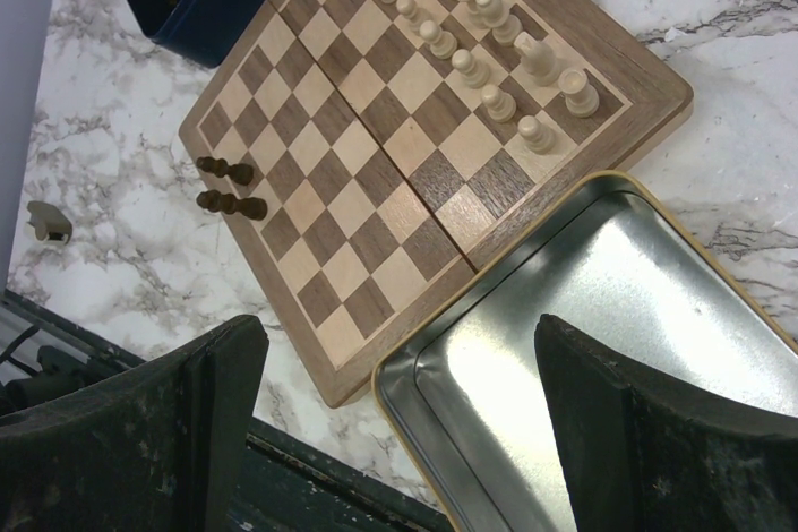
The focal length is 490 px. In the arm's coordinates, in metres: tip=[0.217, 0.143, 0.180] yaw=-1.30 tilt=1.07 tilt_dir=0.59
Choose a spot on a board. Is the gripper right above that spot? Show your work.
Board: pixel (403, 183)
Going straight down, the gripper lands at: (545, 322)
Offset right in the image ≈ -0.080 m
Offset up in the image ≈ 0.089 m
Image right, in the arm's axes = (cos(yaw), sin(yaw)) = (cos(-1.30), sin(-1.30)) = (0.267, -0.964)
Image up, in the arm's axes = (-sin(yaw), cos(yaw)) = (0.964, 0.267)
Move = offset right × image right + offset up × image up = -0.080 × (0.267, -0.964) + 0.089 × (0.964, 0.267) = (0.064, 0.101) m
New position = tip + move = (0.217, 0.143) + (0.064, 0.101) = (0.281, 0.244) m
Length of the move = √(0.064² + 0.101²) = 0.120 m
Lined up (within 0.02 m)? 0.120 ≥ 0.02, so no
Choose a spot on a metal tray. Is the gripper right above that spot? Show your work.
Metal tray: pixel (610, 268)
Going straight down, the gripper lands at: (545, 322)
Offset right in the image ≈ 0.038 m
Offset up in the image ≈ 0.030 m
Image right, in the arm's axes = (cos(yaw), sin(yaw)) = (cos(-1.30), sin(-1.30)) = (0.267, -0.964)
Image up, in the arm's axes = (-sin(yaw), cos(yaw)) = (0.964, 0.267)
Move = offset right × image right + offset up × image up = 0.038 × (0.267, -0.964) + 0.030 × (0.964, 0.267) = (0.039, -0.029) m
New position = tip + move = (0.217, 0.143) + (0.039, -0.029) = (0.256, 0.114) m
Length of the move = √(0.039² + (-0.029)²) = 0.049 m
Lined up (within 0.02 m)? 0.049 ≥ 0.02, so no
